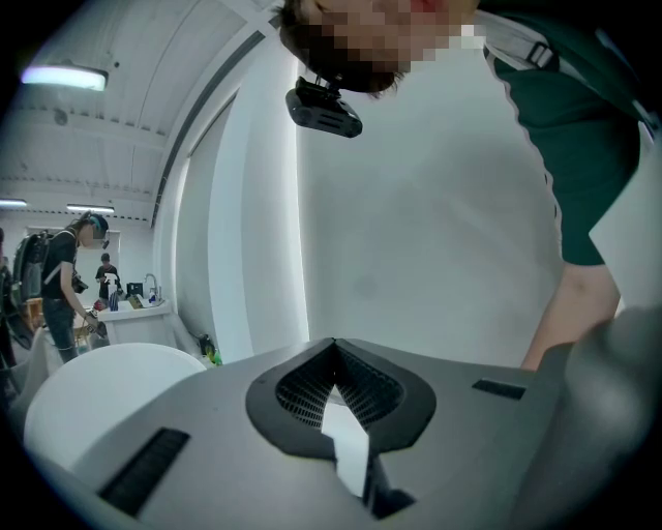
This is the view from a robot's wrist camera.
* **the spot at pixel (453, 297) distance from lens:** 26.0cm.
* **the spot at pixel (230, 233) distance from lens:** 33.2cm.
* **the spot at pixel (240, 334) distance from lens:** 31.5cm.
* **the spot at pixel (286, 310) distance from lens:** 37.7cm.
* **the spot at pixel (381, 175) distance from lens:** 32.0cm.
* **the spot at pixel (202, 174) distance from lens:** 90.3cm.
